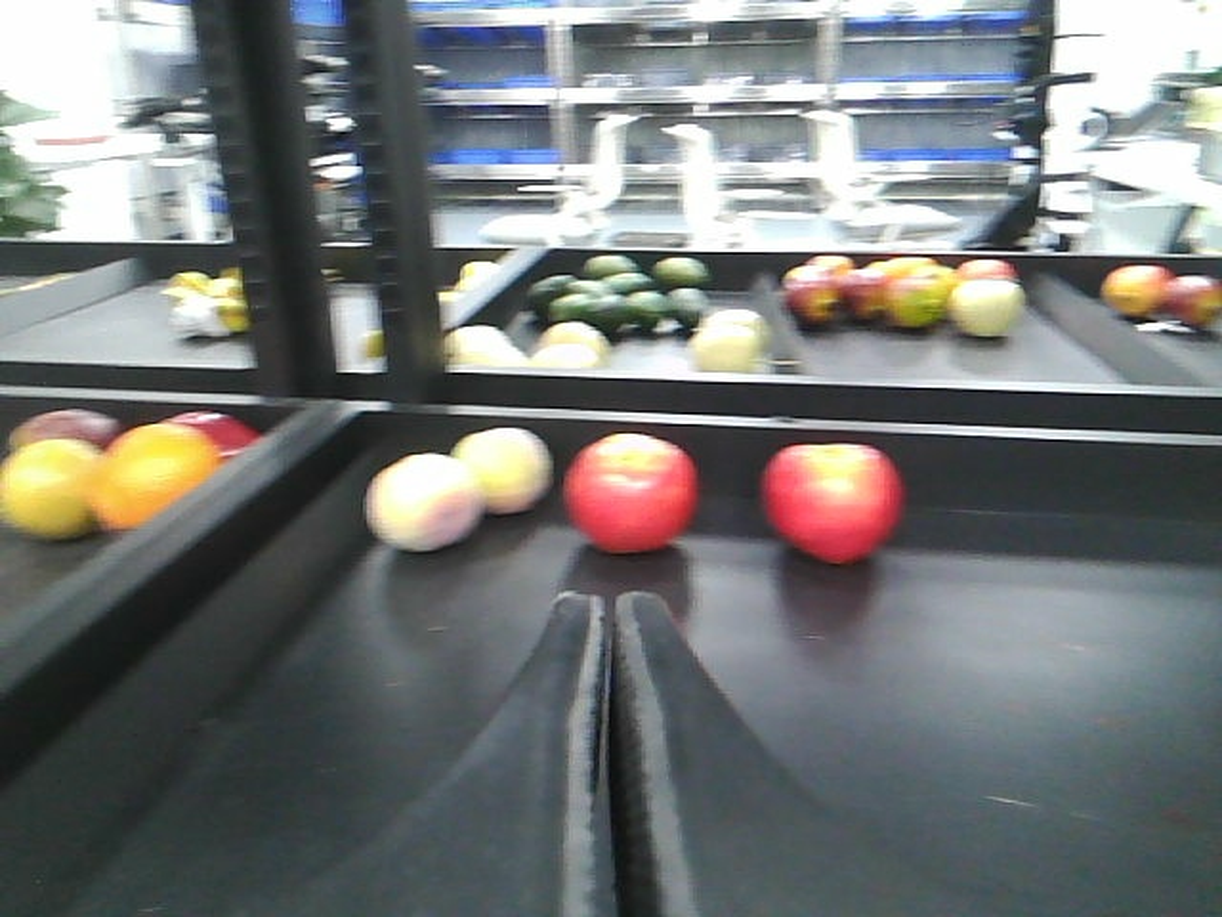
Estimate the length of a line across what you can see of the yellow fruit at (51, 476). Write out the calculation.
Actual span: about 8.0 cm
Opposite edges: (51, 440), (51, 539)
Span in the image = 539 - 440 = 99 px
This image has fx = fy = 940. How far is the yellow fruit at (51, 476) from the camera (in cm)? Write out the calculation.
Distance from the camera = focal length * actual span / span in the image = 940 * 8.0 / 99 = 76.0 cm
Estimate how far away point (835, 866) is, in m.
0.066
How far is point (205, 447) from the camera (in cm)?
77.5
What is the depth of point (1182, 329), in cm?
131.3
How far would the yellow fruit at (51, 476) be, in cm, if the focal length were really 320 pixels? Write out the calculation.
Distance from the camera = focal length * actual span / span in the image = 320 * 8.0 / 99 = 25.9 cm
